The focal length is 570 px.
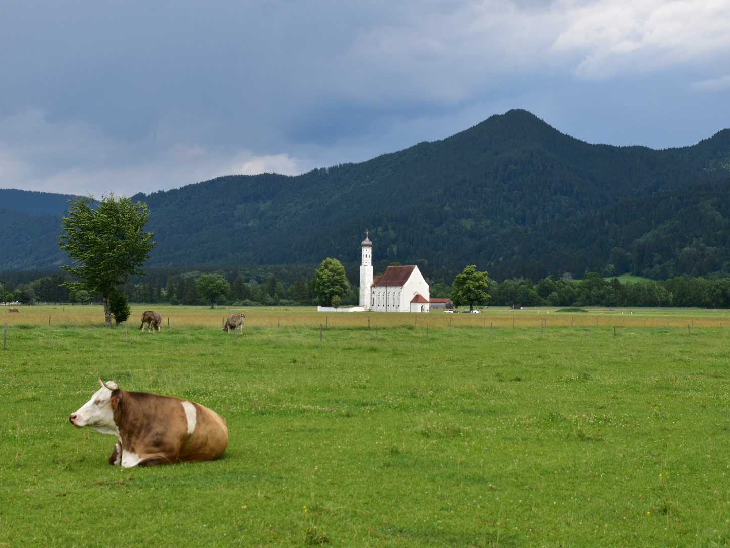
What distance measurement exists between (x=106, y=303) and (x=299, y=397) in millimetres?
36119

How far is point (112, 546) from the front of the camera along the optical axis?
749 centimetres

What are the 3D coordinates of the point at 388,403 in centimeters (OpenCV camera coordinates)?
(75, 414, 1813)

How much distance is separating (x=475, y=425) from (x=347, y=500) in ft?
22.4

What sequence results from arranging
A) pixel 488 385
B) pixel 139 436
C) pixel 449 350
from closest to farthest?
pixel 139 436
pixel 488 385
pixel 449 350

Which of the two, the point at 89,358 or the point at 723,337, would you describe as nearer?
the point at 89,358

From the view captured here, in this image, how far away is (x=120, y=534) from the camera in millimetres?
7789

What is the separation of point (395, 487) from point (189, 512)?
346 centimetres

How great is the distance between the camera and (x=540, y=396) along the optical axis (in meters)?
19.7

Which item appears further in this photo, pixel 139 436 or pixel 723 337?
pixel 723 337

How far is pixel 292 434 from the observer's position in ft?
45.6

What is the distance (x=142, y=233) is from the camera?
50113 millimetres

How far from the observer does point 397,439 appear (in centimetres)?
1350

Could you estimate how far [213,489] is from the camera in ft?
31.7

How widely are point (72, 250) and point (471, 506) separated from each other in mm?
46711

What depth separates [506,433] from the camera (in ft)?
46.6

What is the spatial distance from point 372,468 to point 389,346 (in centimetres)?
2681

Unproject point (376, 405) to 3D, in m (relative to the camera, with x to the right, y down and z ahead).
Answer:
(0.36, 4.13, 17.82)

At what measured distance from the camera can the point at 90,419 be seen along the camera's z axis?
10.7 metres

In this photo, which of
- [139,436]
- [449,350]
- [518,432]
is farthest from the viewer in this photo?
[449,350]

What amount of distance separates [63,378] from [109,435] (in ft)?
31.8

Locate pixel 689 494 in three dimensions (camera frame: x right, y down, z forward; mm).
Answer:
(5592, 3805, 9755)
